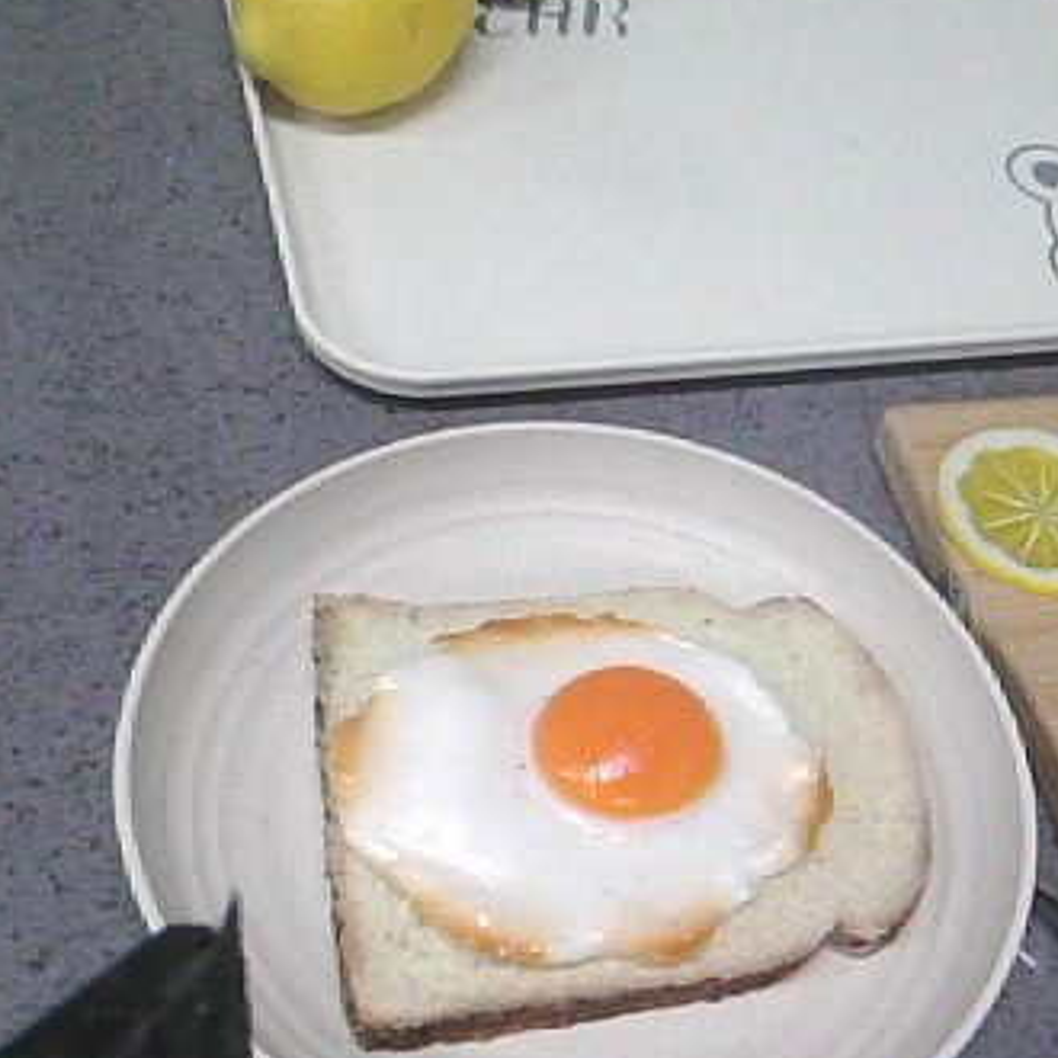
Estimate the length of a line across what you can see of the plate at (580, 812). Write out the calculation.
Physical span: about 19.4 cm
Edges: (117, 812), (1033, 812)
Span in the image = 1033 - 117 = 916 px
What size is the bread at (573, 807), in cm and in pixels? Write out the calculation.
Physical span: about 13.2 cm
Edges: (328, 825), (919, 783)
Span in the image = sqrt((919 - 328)^2 + (825 - 783)^2) = 592 px
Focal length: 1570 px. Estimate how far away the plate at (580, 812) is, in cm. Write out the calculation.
Depth = focal length * physical span / span in the image = 1570 * 19.4 / 916 = 33.3 cm
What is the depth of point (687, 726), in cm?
34.7
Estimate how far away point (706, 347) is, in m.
0.47
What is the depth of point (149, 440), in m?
0.41
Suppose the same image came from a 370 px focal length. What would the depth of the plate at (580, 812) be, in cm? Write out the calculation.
Depth = focal length * physical span / span in the image = 370 * 19.4 / 916 = 7.8 cm
